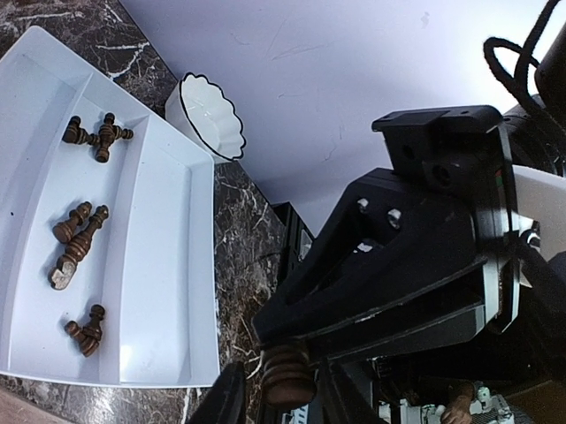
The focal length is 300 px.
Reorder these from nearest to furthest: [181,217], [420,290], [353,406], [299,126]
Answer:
[353,406] → [420,290] → [181,217] → [299,126]

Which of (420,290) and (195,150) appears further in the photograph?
(195,150)

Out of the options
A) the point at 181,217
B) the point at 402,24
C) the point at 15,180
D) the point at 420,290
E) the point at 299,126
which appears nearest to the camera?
the point at 420,290

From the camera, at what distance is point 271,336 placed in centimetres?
9.9

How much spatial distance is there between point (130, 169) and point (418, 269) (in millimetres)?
267

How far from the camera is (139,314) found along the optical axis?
239 millimetres

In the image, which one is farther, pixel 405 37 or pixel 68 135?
pixel 405 37

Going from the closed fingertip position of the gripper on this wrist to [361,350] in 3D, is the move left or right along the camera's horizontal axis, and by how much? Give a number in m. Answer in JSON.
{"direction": "right", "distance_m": 0.028}

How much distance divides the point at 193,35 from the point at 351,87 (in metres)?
0.287

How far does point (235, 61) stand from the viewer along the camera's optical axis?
0.472 metres

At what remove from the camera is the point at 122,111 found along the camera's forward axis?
0.281m

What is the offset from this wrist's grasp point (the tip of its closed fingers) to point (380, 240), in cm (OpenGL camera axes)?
(4.1, 4.3, -2.7)

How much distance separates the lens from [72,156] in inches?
8.92

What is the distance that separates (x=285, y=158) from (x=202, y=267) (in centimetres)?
33.6

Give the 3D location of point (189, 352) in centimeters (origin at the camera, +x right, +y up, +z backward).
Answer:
(-8.5, -13.8, -27.1)

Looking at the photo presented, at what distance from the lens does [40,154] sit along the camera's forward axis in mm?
197

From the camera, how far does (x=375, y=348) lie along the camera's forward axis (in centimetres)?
9.8

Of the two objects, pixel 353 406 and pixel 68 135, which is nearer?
pixel 353 406

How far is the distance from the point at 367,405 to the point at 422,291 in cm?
4.0

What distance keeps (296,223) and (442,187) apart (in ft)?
1.804

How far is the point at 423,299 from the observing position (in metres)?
0.095

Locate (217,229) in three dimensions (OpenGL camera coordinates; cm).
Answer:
(-7.6, -2.1, -39.6)

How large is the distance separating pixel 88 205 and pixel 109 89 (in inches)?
4.86

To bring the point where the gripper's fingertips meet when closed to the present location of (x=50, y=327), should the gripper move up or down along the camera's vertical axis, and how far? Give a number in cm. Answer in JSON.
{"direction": "down", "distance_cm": 2.7}

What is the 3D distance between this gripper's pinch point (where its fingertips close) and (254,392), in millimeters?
293

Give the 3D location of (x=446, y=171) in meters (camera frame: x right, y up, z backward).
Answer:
(0.054, 0.013, -0.085)

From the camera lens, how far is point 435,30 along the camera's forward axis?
39.0 cm
